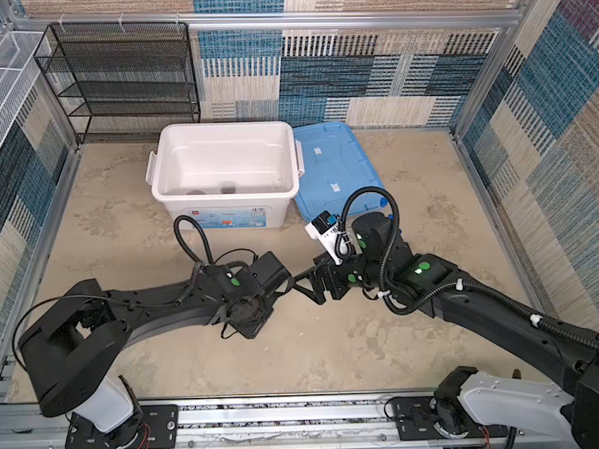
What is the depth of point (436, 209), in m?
1.059
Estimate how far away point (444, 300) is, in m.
0.552
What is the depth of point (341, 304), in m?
0.711
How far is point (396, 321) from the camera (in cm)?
87.0
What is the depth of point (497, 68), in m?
1.090
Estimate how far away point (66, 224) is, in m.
1.046
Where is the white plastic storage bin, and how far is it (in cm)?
(213, 174), 112.0 cm
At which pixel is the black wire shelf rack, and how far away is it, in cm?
(111, 81), 112.2 cm
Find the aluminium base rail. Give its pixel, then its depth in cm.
(411, 438), 72.6 cm
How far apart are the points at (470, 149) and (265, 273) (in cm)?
89.4
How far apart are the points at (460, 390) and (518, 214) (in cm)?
56.7
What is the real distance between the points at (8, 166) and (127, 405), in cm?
62.3
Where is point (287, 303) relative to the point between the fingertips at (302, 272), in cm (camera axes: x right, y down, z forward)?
-2.2, 9.8, 11.3
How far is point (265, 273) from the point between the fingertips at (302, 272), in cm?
15.9
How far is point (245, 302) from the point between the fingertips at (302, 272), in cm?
21.5
